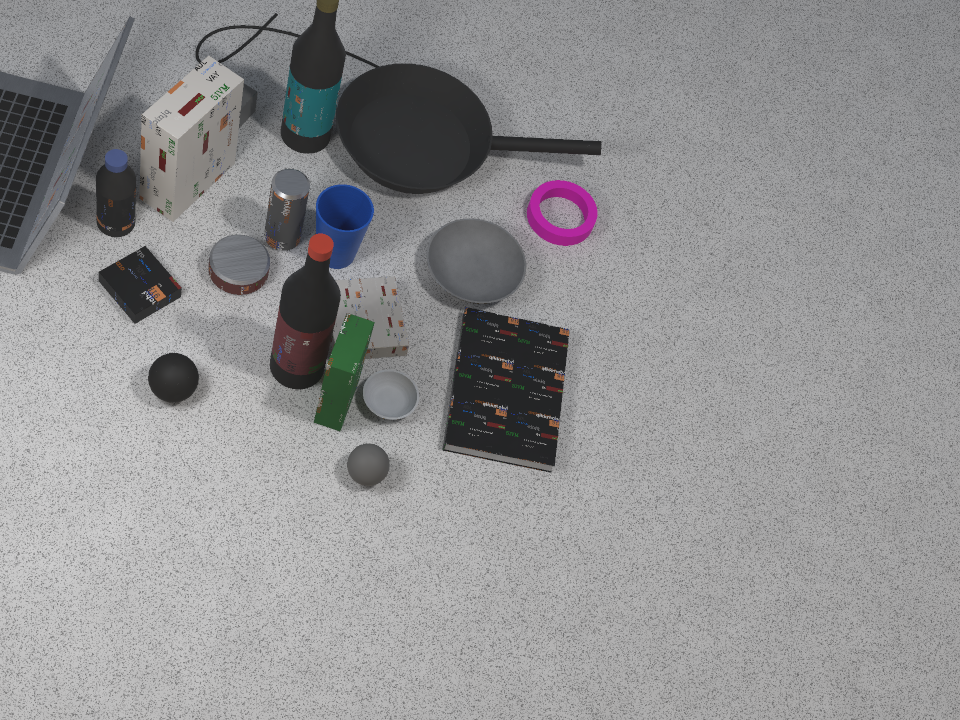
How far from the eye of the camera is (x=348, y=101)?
95.54 inches

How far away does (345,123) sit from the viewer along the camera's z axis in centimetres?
241.7

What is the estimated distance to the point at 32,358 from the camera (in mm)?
2139

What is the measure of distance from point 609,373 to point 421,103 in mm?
535

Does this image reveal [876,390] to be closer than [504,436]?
No

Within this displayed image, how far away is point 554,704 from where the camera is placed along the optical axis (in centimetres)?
203.8

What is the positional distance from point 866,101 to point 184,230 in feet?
3.848

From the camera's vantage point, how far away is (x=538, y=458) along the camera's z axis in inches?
86.23

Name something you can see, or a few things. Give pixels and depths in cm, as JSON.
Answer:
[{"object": "box", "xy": [343, 371], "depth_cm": 204.2}, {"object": "bottle", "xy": [116, 195], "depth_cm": 217.5}]

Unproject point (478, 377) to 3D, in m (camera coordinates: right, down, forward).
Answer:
(-0.002, 0.025, 2.237)

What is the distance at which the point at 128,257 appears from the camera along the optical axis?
221.7 cm

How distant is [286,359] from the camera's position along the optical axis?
7.004 ft

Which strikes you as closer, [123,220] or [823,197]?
[123,220]

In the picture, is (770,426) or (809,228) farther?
(809,228)

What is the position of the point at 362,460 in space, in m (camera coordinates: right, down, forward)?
(-0.155, 0.132, 2.099)

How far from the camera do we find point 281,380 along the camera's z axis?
2185 mm

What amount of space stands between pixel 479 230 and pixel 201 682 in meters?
0.791

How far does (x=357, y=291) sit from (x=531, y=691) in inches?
24.15
